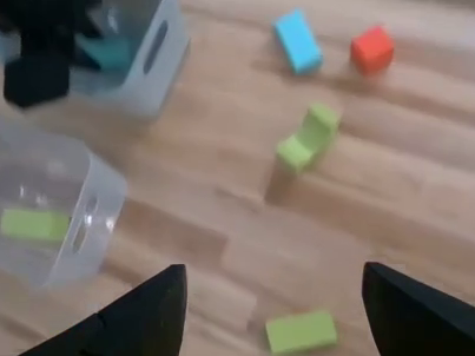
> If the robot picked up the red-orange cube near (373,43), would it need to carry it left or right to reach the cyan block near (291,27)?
left
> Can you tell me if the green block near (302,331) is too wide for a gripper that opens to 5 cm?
no
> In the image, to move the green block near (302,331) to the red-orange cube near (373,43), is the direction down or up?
up
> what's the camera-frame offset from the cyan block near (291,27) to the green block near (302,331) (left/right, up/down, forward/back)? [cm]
right by 0 cm / down by 30 cm / back by 5 cm
